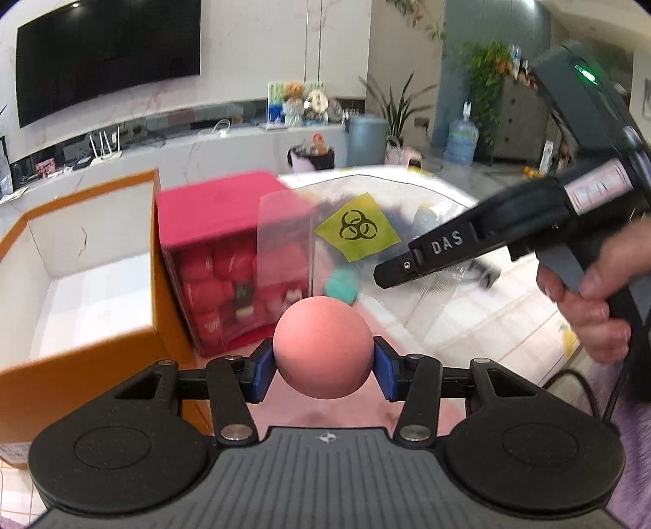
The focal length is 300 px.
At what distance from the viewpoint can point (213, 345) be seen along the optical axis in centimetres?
24.2

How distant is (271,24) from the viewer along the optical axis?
4.598 feet

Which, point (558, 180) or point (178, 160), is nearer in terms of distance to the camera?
point (558, 180)

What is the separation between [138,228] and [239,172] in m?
1.432

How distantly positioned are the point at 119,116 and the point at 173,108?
1.147 ft

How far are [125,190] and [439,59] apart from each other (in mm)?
2671

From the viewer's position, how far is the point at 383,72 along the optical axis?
6.260 ft

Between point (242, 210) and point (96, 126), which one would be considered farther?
point (96, 126)

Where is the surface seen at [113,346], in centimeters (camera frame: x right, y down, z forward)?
(-9.8, 3.5, 11.1)

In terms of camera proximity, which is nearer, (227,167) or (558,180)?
(558,180)

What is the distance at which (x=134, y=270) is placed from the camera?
1.098 feet

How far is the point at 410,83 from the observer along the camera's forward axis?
2052mm

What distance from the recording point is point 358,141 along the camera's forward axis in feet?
5.600

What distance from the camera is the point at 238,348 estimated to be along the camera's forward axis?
258 mm

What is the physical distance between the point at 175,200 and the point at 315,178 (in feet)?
1.353

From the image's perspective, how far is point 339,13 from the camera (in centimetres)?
150.1

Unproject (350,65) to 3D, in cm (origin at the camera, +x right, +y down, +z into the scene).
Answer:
(16.0, -144.3, 178.5)

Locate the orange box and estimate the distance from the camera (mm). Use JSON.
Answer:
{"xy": [102, 350], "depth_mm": 109}
